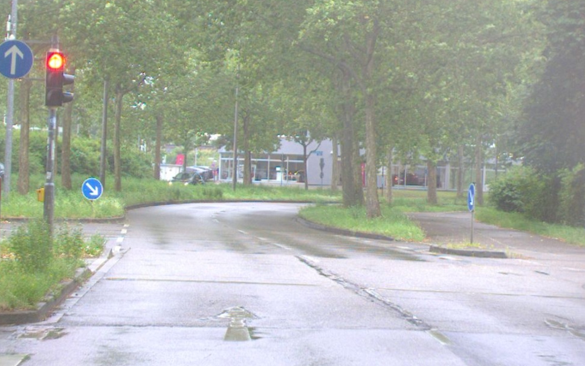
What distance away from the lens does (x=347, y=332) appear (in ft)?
64.2

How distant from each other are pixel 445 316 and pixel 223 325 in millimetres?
3247

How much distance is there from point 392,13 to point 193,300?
133ft

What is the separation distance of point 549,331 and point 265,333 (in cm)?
314

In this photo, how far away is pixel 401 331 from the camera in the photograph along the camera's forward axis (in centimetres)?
1963

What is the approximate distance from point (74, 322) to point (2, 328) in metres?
0.77

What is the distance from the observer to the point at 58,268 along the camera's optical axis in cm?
2468

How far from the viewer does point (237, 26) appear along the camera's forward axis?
66.8m

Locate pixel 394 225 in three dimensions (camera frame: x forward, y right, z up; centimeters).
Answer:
(5922, 294, -120)

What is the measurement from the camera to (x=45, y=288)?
20.9m

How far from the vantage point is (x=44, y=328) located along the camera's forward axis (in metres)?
19.9

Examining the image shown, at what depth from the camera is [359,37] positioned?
7160cm

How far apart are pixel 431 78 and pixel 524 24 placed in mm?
8786

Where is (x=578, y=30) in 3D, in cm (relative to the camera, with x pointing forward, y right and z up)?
(6616, 918, 484)

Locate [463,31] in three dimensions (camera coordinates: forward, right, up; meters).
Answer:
(76.42, 6.31, 5.55)

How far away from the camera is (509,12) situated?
6408 centimetres

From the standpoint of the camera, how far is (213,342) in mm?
18432
